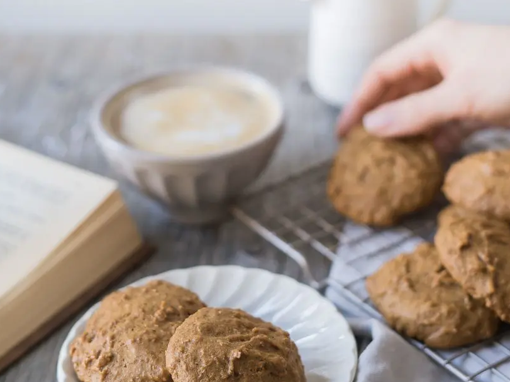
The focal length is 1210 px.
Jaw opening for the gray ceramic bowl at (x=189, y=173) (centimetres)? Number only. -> 11.2
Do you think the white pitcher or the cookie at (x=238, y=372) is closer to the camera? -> cookie
